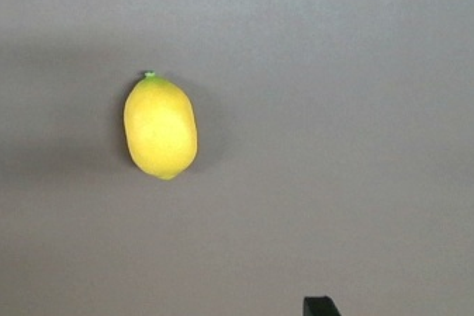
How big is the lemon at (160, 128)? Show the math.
Real size ~ 9.2 cm
Endpoints: (151, 71), (168, 178)
Size in the image = sqrt((168 - 151)**2 + (178 - 71)**2) = 108 px
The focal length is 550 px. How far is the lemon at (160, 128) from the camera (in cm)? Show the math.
Distance from the camera = focal length * real size / size in the image = 550 * 9.2 / 108 = 46.9 cm
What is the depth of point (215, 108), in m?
0.50
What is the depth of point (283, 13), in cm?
48.5
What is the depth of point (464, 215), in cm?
52.3
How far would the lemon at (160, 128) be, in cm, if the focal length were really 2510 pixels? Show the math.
Distance from the camera = focal length * real size / size in the image = 2510 * 9.2 / 108 = 213.8 cm
